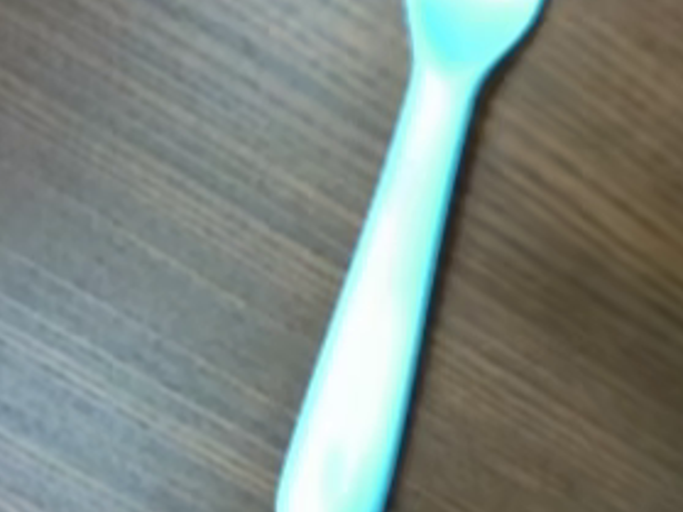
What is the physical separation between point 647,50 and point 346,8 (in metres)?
0.06

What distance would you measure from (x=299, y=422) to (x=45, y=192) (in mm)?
72

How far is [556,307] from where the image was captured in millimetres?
156

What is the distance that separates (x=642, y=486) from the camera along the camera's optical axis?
0.514ft

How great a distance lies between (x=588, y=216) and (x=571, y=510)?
6.2 cm

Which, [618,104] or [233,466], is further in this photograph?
[233,466]

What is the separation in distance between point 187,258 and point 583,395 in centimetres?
8.7

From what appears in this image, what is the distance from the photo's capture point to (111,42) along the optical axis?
169mm

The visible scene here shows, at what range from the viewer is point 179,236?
171 millimetres

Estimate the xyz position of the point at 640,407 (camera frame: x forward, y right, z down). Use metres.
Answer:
(0.155, 0.061, 0.031)

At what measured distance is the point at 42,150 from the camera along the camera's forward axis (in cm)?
17.5

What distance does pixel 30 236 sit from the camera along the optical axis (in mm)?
178

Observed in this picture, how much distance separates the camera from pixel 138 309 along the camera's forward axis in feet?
0.57

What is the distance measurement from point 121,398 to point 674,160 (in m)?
0.13

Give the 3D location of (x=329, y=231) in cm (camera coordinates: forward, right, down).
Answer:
(16.4, -0.2, -0.5)

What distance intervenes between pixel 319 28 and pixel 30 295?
0.09 meters

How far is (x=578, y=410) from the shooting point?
158mm

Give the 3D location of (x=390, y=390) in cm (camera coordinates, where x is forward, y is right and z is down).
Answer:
(15.8, 1.0, 2.7)

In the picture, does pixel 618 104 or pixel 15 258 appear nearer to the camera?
pixel 618 104

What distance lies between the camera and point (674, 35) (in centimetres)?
14.6
